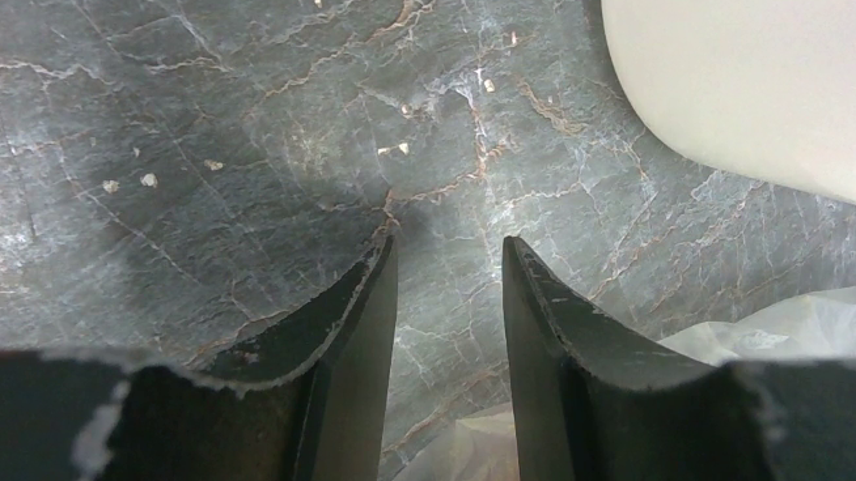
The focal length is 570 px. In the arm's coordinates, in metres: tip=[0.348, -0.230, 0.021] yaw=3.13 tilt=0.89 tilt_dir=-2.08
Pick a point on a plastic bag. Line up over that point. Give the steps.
Plastic bag: pixel (834, 323)
Spot straight below the gripper: (427, 242)
Offset right in the image ≈ 0.221 m
Offset up in the image ≈ -0.067 m
Image right, in the arm's axes = (cos(yaw), sin(yaw)) = (cos(3.13), sin(3.13)) = (-1.000, 0.012)
Image up, in the arm's axes = (-sin(yaw), cos(yaw)) = (-0.012, -1.000)
Move = offset right × image right + offset up × image up = 0.221 × (-1.000, 0.012) + (-0.067) × (-0.012, -1.000) = (-0.220, 0.070) m
Goal = tip + move = (0.348, -0.230) + (-0.220, 0.070) = (0.128, -0.160) m
Length of the move = √((-0.220)² + 0.070²) = 0.231 m
Lined up already (within 0.02 m)? 0.231 ≥ 0.02, so no
